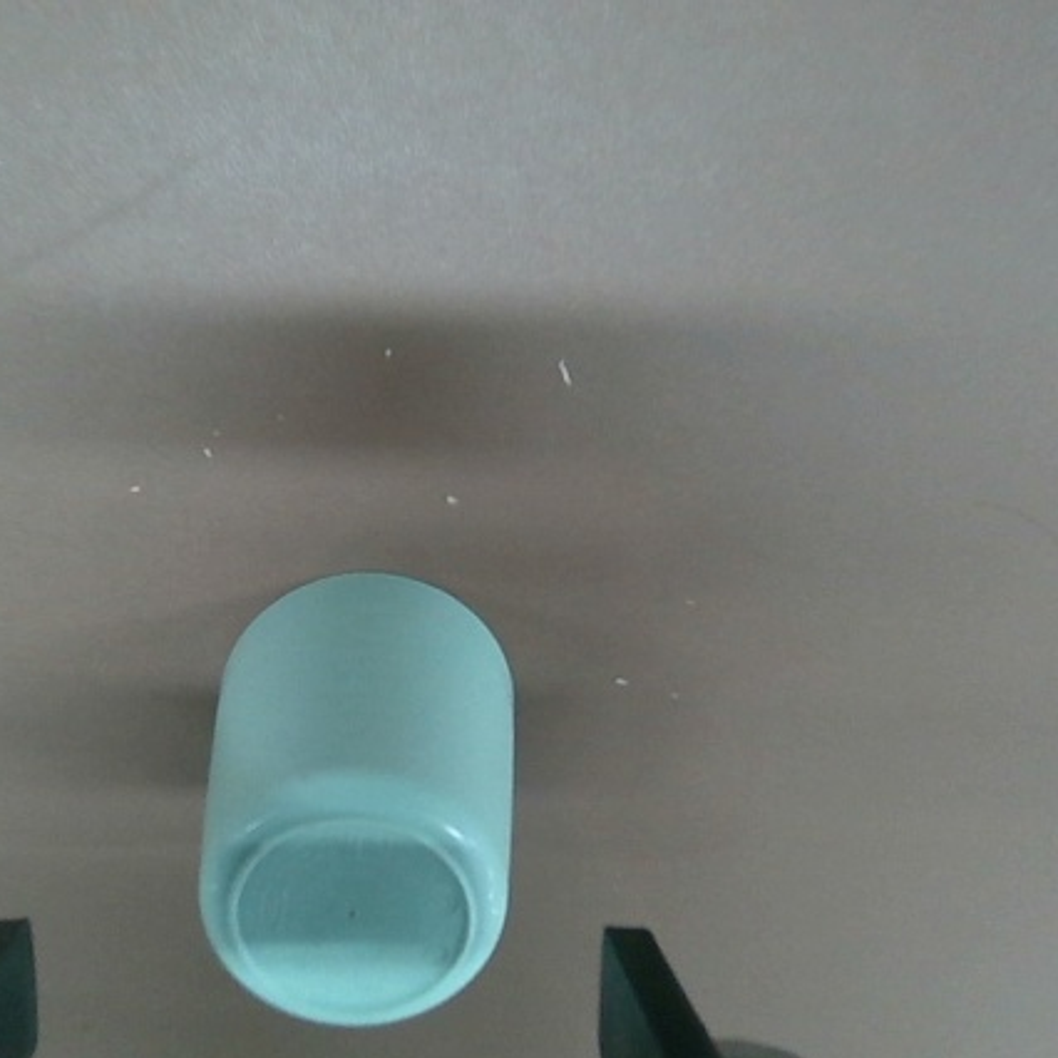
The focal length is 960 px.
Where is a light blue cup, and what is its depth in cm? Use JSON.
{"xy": [361, 776], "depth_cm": 16.7}
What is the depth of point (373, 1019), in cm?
18.1
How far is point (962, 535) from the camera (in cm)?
23.2
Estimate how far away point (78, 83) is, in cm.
19.8
